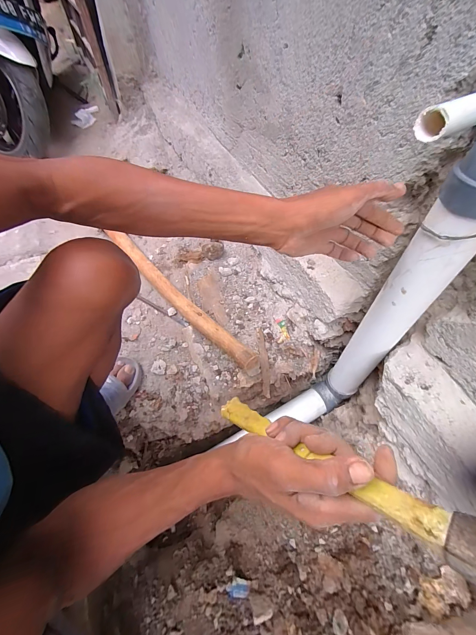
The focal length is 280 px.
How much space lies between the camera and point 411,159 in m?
0.325

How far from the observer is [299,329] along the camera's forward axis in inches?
24.84

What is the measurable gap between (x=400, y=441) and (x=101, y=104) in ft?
6.606

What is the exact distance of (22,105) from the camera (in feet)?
3.401

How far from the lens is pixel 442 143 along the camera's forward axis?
29.5 centimetres

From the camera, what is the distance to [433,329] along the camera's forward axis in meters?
0.407

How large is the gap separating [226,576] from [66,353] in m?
0.437

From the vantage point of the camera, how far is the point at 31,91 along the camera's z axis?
1017 millimetres

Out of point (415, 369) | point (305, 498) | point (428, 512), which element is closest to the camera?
point (428, 512)

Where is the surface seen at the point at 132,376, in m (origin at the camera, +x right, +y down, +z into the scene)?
(-0.238, 0.123, 0.639)

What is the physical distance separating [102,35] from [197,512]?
1.855m

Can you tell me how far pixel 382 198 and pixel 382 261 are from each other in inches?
6.98

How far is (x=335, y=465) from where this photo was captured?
0.223m

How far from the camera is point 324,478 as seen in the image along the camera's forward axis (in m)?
0.219

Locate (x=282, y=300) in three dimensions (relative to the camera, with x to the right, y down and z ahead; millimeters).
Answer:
(103, -50, 659)

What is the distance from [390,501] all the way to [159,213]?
1.016ft

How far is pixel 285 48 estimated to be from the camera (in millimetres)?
425

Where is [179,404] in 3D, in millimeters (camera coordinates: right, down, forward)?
(-127, 177, 622)

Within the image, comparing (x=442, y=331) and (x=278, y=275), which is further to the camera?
(x=278, y=275)

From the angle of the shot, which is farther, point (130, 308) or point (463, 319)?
point (130, 308)

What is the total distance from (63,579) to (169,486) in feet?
0.379

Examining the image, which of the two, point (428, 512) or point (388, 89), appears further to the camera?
point (388, 89)

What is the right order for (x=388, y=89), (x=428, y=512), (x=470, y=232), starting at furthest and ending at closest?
(x=388, y=89) → (x=470, y=232) → (x=428, y=512)
